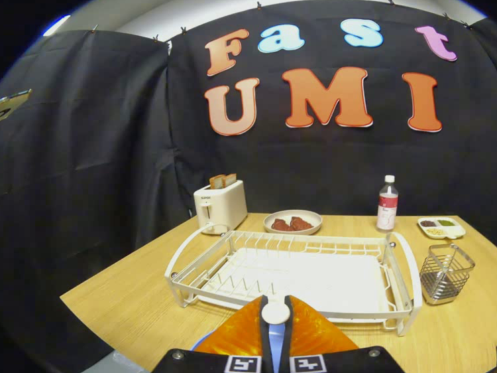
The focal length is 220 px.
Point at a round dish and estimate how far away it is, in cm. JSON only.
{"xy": [311, 217], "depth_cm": 73.7}
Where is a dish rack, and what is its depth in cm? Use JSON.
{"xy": [337, 271], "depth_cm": 41.7}
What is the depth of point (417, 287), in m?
0.211
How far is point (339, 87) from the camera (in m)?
0.683
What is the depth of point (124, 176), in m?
0.743
